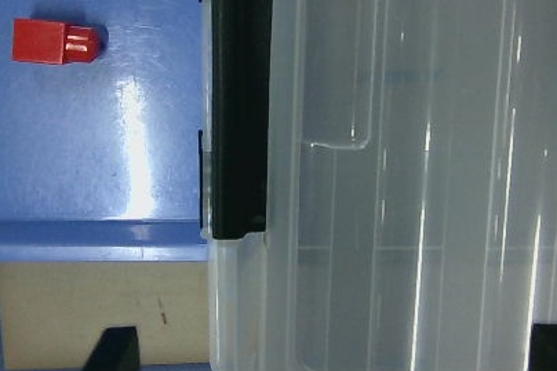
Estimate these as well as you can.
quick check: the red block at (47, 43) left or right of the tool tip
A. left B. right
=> A
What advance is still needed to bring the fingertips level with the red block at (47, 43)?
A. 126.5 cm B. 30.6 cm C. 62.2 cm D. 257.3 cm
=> B
